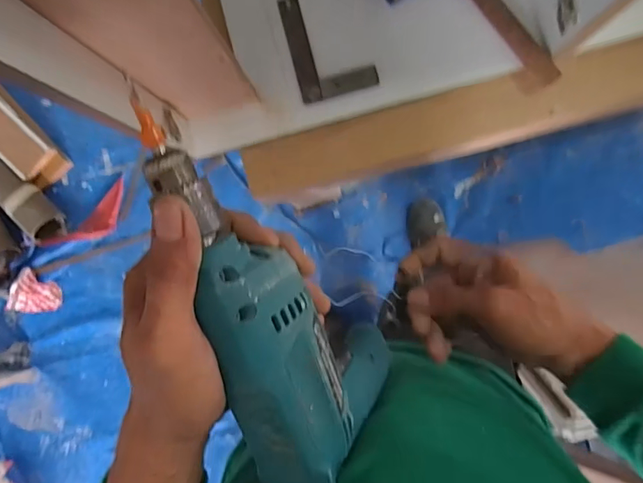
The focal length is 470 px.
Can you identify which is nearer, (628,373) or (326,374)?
(326,374)

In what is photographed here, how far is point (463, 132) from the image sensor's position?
837 millimetres

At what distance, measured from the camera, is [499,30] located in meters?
0.745

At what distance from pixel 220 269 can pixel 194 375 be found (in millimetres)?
53

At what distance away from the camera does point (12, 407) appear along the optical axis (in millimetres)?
1533

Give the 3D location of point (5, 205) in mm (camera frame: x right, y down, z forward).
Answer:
(-958, -110, 1405)

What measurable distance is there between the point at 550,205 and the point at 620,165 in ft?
0.706

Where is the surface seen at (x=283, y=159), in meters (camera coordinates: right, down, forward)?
(-0.065, -0.140, 0.810)

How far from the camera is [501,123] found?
2.688 ft

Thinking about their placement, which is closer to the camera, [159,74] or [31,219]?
[159,74]

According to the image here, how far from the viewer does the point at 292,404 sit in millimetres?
254

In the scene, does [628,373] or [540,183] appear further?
[540,183]

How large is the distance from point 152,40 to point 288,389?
43.2 centimetres

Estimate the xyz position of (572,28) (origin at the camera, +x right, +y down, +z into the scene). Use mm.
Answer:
(346, -293, 662)

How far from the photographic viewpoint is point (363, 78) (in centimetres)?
76.6

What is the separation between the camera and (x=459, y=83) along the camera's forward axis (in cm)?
78.4

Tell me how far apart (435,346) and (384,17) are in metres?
0.564

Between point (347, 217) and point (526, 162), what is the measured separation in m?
0.529

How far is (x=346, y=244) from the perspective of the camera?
4.680ft

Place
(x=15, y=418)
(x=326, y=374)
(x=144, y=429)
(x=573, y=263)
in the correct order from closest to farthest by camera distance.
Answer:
(x=144, y=429)
(x=326, y=374)
(x=573, y=263)
(x=15, y=418)

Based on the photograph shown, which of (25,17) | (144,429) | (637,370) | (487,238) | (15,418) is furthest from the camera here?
(15,418)

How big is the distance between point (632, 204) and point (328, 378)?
54.93 inches

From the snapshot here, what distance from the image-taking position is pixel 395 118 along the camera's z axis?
82.4 centimetres
